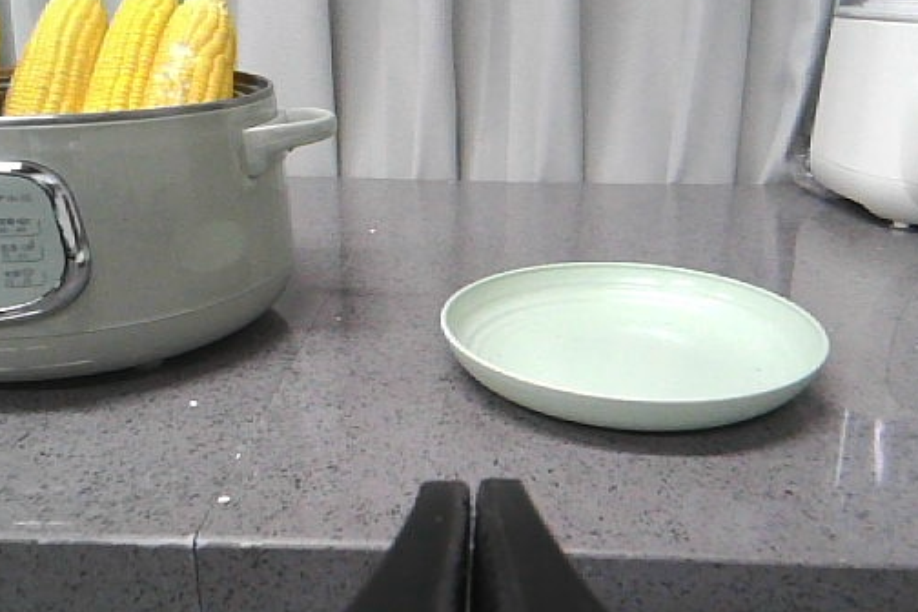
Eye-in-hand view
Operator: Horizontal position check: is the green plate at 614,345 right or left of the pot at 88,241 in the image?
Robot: right
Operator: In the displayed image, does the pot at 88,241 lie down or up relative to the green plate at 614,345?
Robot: up
